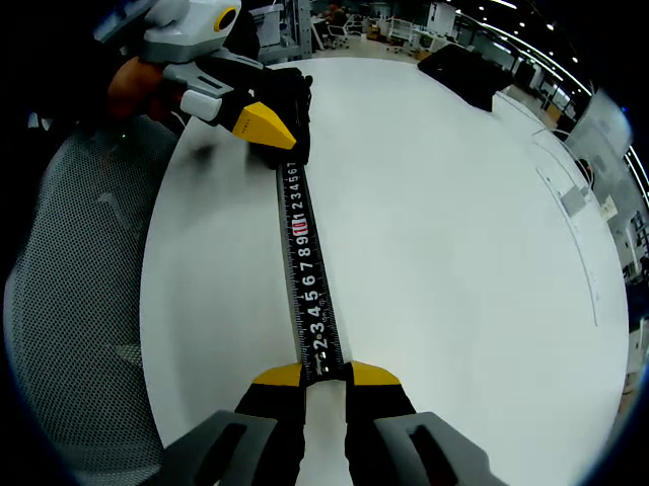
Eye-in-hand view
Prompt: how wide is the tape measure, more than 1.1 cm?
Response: yes

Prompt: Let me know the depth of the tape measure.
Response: ~11.8 cm

